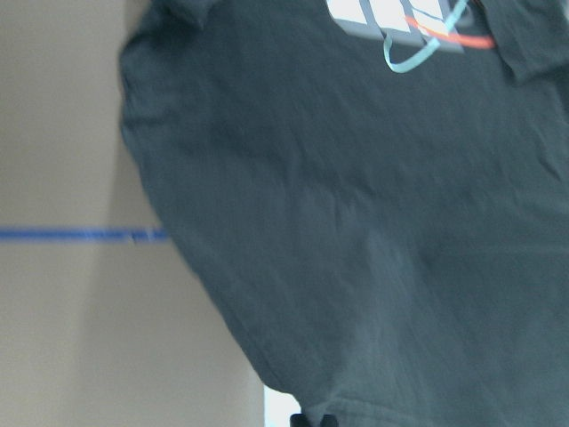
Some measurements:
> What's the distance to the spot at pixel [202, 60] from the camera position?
37.7 centimetres.
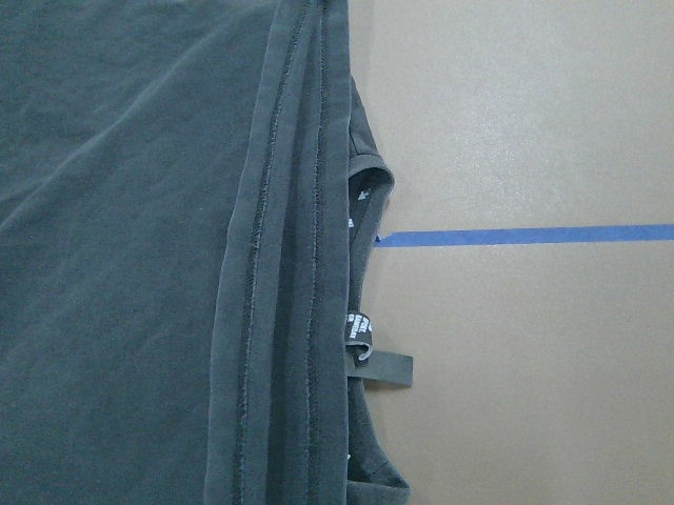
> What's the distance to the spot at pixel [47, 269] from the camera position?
30.9 centimetres.
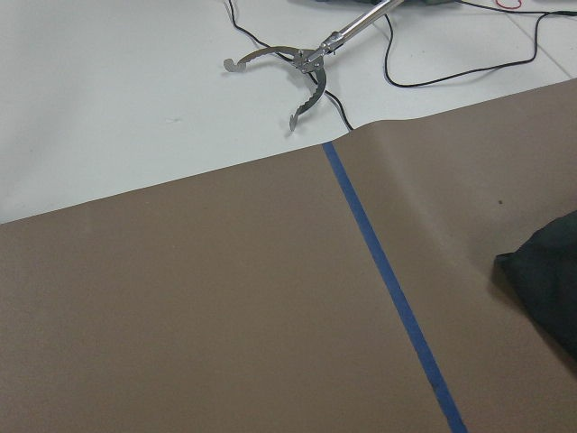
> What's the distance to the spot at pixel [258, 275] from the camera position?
34.0 centimetres.
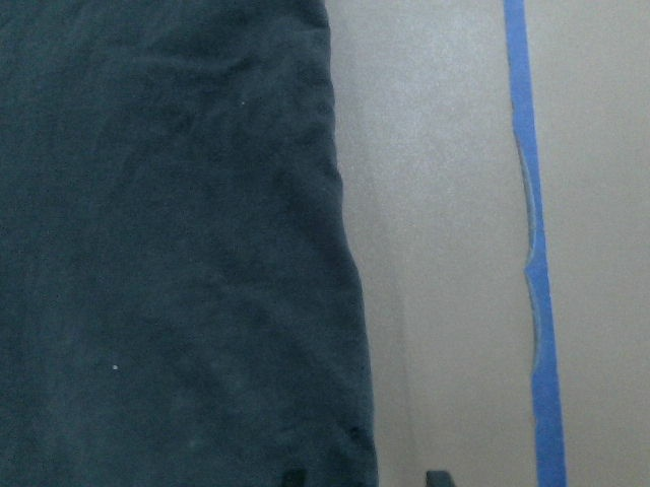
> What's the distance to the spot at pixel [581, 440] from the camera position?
16.4 centimetres.
